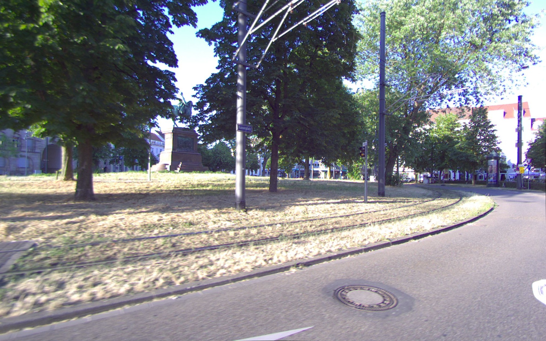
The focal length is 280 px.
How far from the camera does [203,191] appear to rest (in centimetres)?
1375

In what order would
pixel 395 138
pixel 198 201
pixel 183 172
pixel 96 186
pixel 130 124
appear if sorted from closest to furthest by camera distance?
pixel 130 124
pixel 198 201
pixel 96 186
pixel 395 138
pixel 183 172

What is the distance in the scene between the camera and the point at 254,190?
51.9ft

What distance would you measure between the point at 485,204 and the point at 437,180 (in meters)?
47.6

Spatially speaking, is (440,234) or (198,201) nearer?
(440,234)

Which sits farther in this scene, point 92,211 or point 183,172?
point 183,172

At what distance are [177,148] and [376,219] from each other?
109 ft

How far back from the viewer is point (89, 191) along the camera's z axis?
33.6 feet

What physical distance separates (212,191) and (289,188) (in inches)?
217

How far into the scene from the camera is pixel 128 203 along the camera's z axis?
32.9 feet

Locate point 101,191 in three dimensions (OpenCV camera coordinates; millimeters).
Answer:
(-7749, 816, 12511)

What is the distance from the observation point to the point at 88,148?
10204 mm

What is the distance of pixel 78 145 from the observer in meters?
10.0

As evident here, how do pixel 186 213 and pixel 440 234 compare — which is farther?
pixel 186 213

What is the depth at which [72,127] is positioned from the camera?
9661 mm

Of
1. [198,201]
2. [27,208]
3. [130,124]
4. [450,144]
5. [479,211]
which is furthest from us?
[450,144]

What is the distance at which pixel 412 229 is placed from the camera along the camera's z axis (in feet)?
24.7

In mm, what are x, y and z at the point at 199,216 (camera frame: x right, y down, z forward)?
(-2336, 1288, 8609)

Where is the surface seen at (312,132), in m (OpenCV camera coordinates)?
(1.95, -2.02, 14.72)

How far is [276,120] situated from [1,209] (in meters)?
10.3

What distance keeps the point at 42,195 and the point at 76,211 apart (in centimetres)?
418

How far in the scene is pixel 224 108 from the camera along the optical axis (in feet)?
45.9

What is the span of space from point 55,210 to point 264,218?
6171mm
